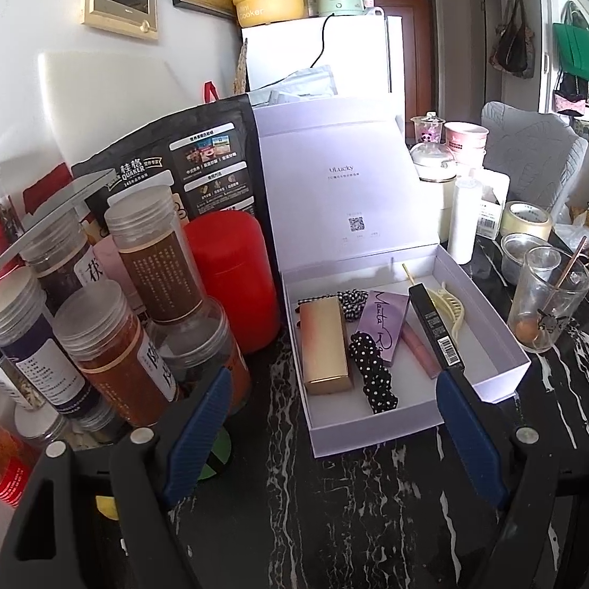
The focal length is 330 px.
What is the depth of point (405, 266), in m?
0.44
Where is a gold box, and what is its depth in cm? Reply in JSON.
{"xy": [325, 347], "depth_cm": 32.2}
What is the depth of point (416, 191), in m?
0.45
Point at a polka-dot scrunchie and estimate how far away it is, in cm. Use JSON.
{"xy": [375, 374], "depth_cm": 30.9}
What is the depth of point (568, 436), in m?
0.25
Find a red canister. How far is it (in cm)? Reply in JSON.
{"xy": [232, 273], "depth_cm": 30.7}
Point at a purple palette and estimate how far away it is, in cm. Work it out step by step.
Pixel: (383, 320)
Edge pixels: (360, 317), (400, 330)
Apparent span = √((400 - 360)² + (330 - 317)²) = 42 px
Real span ≈ 4.8 cm
Distance from the camera = focal length · real span / apparent span = 330 · 4.8 / 42 = 37.7 cm
